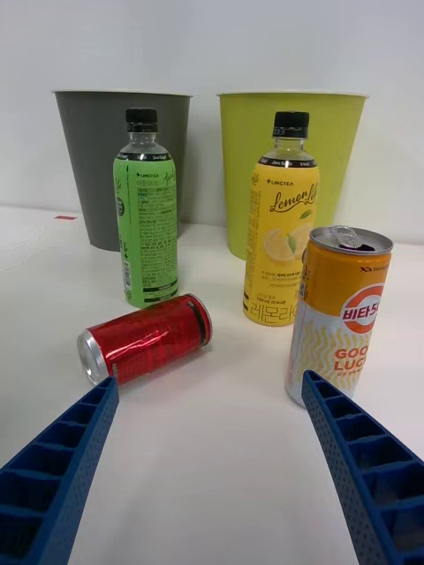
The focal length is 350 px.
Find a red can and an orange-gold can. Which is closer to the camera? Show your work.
Red can: at (132, 346), depth: about 26.3 cm
Orange-gold can: at (342, 281), depth: about 21.1 cm
Depths: 21.1 < 26.3
Closer to the camera: orange-gold can
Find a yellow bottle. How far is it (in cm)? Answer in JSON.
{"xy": [284, 189], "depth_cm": 30.2}
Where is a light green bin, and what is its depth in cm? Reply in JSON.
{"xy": [246, 126], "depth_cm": 43.4}
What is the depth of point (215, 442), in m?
0.239
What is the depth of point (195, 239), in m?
0.613
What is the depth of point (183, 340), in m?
0.288
